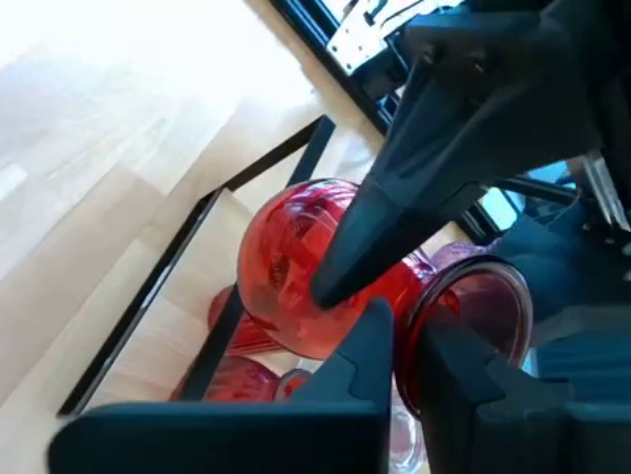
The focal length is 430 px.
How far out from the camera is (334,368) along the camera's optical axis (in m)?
0.068

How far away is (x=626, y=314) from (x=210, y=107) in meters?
0.415

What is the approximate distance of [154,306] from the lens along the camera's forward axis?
31.2 cm

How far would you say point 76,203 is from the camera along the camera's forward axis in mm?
342

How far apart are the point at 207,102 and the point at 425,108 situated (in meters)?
0.372

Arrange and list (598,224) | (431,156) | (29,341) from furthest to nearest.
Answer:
(29,341), (598,224), (431,156)

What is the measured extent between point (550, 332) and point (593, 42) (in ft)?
0.281

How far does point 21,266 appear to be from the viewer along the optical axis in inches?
12.15

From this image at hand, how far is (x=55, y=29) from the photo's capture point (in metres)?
0.367

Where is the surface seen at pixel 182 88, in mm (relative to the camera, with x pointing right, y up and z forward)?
(-129, 145, 432)

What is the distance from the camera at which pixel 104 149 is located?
0.368 metres

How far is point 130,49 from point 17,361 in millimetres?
277

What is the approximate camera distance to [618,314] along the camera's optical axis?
0.123 meters

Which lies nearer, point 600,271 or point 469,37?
point 469,37

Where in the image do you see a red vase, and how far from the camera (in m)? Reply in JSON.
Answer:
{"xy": [296, 270], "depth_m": 0.141}

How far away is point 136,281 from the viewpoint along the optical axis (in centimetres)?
35.5

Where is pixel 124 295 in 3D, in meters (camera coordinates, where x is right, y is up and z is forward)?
(-0.147, -0.046, 0.346)

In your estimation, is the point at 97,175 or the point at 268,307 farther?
the point at 97,175
